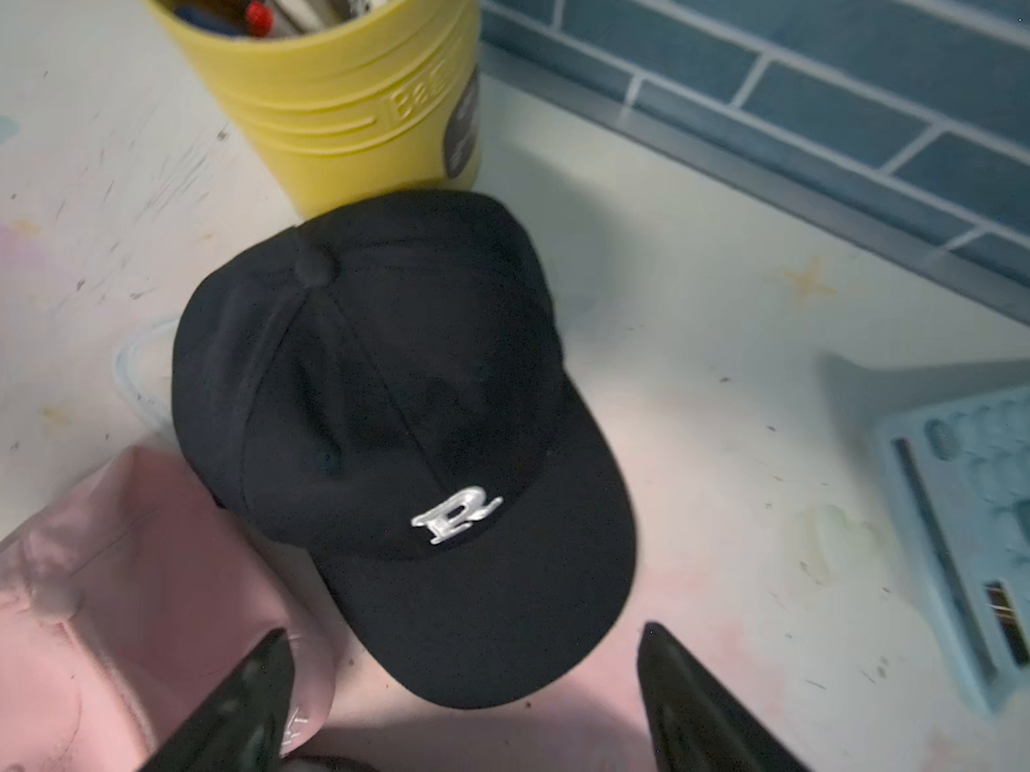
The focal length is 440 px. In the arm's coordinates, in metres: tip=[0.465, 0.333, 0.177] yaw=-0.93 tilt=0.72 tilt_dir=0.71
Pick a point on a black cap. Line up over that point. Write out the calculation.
Black cap: pixel (362, 391)
Spot straight below the gripper: (472, 566)
Gap right in the picture ≈ -0.040 m
Gap up in the picture ≈ 0.068 m
Picture right, in the arm's axes = (cos(yaw), sin(yaw)) = (cos(-0.93), sin(-0.93)) = (0.598, -0.802)
Picture up, in the arm's axes = (-sin(yaw), cos(yaw)) = (0.802, 0.598)
Move = gap right × picture right + gap up × picture up = -0.040 × (0.598, -0.802) + 0.068 × (0.802, 0.598) = (0.031, 0.073) m
New position = tip + move = (0.465, 0.333) + (0.031, 0.073) = (0.496, 0.406) m
Distance to move = √(0.031² + 0.073²) = 0.079 m
Already lined up (within 0.02 m)? 0.079 ≥ 0.02, so no
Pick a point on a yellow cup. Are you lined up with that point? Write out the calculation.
Yellow cup: pixel (349, 105)
Spot straight below the gripper: (472, 566)
Gap right in the picture ≈ -0.037 m
Gap up in the picture ≈ 0.151 m
Picture right, in the arm's axes = (cos(yaw), sin(yaw)) = (cos(-0.93), sin(-0.93)) = (0.598, -0.802)
Picture up, in the arm's axes = (-sin(yaw), cos(yaw)) = (0.802, 0.598)
Move = gap right × picture right + gap up × picture up = -0.037 × (0.598, -0.802) + 0.151 × (0.802, 0.598) = (0.099, 0.120) m
New position = tip + move = (0.465, 0.333) + (0.099, 0.120) = (0.564, 0.453) m
Distance to move = √(0.099² + 0.120²) = 0.156 m
Lined up (within 0.02 m)? 0.156 ≥ 0.02, so no
